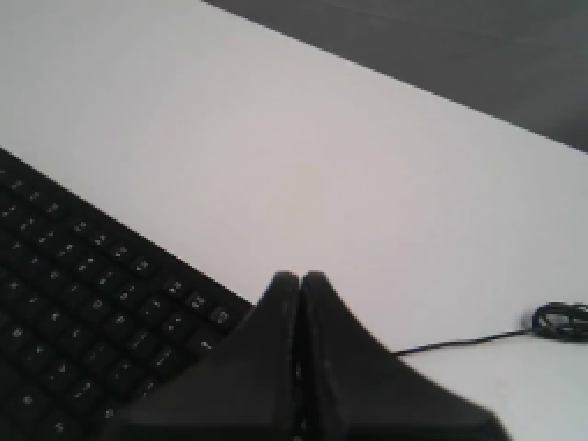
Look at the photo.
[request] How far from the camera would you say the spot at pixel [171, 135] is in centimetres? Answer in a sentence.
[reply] Its depth is about 43.1cm.
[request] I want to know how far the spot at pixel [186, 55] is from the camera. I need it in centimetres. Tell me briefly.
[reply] Around 52.5cm.
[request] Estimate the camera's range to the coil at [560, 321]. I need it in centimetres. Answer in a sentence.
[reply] Its depth is about 34.3cm.
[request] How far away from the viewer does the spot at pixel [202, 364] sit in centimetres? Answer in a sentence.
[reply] I'd estimate 7.3cm.
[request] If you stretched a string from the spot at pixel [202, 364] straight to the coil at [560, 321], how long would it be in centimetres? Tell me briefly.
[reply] 35.2cm
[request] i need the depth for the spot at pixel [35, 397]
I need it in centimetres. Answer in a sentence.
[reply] It's roughly 24.7cm from the lens.
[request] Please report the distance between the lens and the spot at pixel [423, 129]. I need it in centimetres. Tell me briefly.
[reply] Estimated at 48.9cm.
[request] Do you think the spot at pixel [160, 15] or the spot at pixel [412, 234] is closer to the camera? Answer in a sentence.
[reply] That's the spot at pixel [412, 234].
